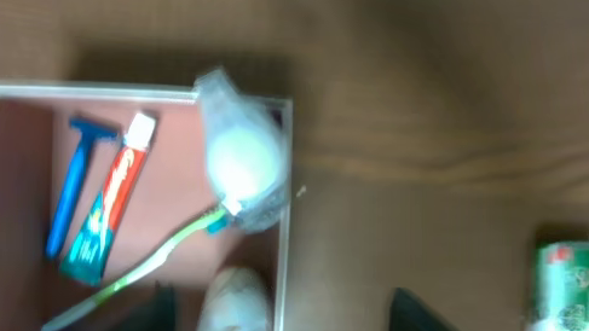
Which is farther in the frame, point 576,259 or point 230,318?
point 576,259

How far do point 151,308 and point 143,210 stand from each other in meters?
0.27

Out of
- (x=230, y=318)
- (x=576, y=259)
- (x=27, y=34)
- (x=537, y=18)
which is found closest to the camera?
(x=230, y=318)

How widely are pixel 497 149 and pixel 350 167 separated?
0.444 feet

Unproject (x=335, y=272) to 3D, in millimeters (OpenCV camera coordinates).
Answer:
(36, 94, 344)

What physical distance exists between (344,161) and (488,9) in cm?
18.6

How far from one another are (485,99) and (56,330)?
41.7 centimetres

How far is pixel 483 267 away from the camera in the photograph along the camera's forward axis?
35.8 centimetres

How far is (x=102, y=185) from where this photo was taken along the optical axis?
31.9 centimetres

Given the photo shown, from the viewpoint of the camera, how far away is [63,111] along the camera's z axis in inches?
12.46

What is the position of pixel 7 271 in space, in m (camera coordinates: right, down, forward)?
(-0.199, 0.073, 0.260)

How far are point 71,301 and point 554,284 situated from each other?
0.41 m

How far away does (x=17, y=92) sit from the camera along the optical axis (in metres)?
0.23

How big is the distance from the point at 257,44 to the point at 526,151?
259 millimetres

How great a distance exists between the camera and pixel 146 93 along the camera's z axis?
243 millimetres

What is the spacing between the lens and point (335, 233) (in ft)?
1.13

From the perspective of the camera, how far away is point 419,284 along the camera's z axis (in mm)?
352

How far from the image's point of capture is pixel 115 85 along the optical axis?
0.32 metres

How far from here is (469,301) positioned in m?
0.36

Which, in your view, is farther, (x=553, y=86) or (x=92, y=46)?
(x=553, y=86)

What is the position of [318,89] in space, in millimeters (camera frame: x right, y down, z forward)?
(20, -65, 340)

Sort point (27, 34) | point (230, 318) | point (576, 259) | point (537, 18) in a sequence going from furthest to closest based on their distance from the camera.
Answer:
1. point (537, 18)
2. point (576, 259)
3. point (27, 34)
4. point (230, 318)
